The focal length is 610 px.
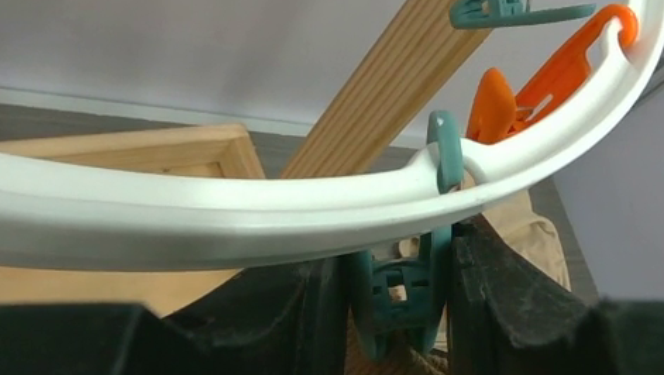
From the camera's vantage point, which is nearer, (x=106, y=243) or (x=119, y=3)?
(x=106, y=243)

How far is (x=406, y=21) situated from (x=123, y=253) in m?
0.279

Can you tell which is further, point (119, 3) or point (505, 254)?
point (119, 3)

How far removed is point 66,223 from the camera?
6.7cm

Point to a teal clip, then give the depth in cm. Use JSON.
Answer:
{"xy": [406, 300], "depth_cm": 11.7}

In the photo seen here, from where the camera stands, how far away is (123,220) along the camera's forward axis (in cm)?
6.9

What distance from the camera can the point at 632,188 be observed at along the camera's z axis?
75.0cm

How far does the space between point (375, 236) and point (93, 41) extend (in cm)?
51.0

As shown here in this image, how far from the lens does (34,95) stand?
571mm

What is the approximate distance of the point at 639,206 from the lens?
740 millimetres

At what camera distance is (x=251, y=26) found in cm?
55.5

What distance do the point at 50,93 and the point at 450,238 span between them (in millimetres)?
550

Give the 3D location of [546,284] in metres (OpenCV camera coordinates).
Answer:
(0.032, 0.014, 0.089)

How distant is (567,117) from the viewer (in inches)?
4.73

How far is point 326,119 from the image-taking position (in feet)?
1.317

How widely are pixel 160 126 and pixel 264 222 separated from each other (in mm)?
562

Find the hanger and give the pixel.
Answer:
(158,220)

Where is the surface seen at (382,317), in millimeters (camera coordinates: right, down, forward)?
(10, 25, 119)

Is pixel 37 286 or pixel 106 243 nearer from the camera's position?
pixel 106 243
